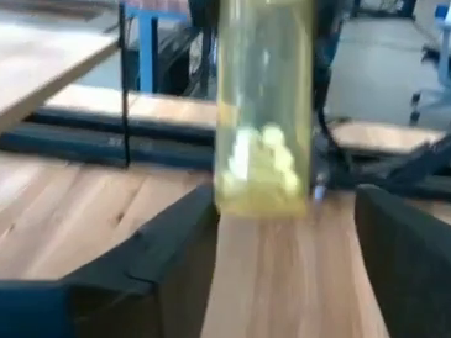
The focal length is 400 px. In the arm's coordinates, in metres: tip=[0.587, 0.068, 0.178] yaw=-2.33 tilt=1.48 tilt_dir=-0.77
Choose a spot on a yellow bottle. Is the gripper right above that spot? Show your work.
Yellow bottle: pixel (262, 83)
Where the gripper would land: (295, 203)
Gap right in the picture ≈ -0.012 m
Gap up in the picture ≈ 0.000 m
Picture right, in the arm's axes = (cos(yaw), sin(yaw)) = (cos(-2.33), sin(-2.33)) = (-0.688, -0.725)
Picture up, in the arm's axes = (-sin(yaw), cos(yaw)) = (0.725, -0.688)
Move = gap right × picture right + gap up × picture up = -0.012 × (-0.688, -0.725) + 0.000 × (0.725, -0.688) = (0.008, 0.009) m
Goal = tip + move = (0.587, 0.068) + (0.008, 0.009) = (0.595, 0.077) m
Distance to move = √(0.008² + 0.009²) = 0.012 m
Lined up (within 0.02 m)? 0.012 < 0.02, so yes
